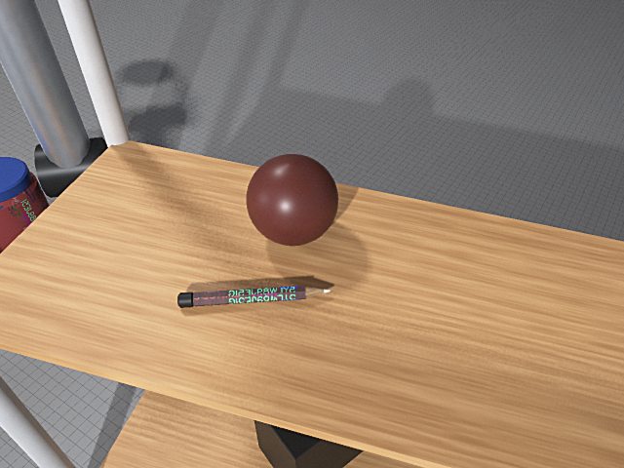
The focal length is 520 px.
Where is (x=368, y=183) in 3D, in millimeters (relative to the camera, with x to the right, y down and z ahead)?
(87, -78, 806)

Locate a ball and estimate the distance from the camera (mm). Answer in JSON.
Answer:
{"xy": [292, 200], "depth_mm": 298}

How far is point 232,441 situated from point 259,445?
0.103 feet

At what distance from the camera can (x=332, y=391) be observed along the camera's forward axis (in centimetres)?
26.6

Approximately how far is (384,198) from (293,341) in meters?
0.133

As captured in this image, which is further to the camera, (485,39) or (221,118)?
(485,39)

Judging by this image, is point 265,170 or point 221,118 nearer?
point 265,170

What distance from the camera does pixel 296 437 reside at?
0.417 meters

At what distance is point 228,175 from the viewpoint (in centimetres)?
38.9

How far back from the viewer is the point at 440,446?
0.803ft

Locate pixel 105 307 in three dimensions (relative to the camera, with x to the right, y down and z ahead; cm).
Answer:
(-11.6, 4.2, 30.5)

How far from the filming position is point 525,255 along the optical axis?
13.00 inches

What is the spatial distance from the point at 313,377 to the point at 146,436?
1.058 ft

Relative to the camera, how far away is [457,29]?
3.939 ft

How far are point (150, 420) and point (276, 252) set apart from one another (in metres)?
0.298

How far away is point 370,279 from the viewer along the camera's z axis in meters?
0.318

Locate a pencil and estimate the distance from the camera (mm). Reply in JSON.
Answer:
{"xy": [248, 295], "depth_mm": 300}

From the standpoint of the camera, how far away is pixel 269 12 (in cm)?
125.5
